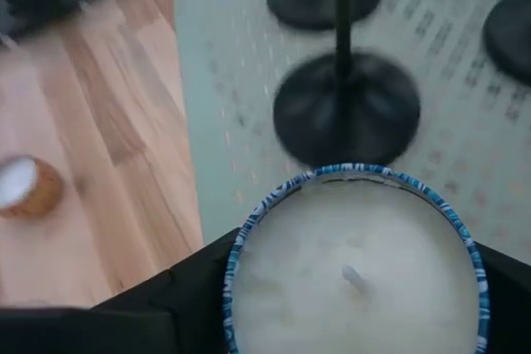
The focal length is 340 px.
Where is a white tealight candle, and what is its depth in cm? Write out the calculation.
Location: (355, 286)
Endpoints: (236, 275), (474, 275)
Span in the image = 474 − 236 = 238 px
Physical span ≈ 5.7 cm
Distance = focal length × physical span / span in the image = 340 × 5.7 / 238 = 8.1 cm
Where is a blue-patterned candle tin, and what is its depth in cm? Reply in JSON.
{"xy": [348, 171], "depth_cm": 8.6}
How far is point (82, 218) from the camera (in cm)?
33.2
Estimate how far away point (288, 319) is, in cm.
7.9
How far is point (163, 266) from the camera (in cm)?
30.2
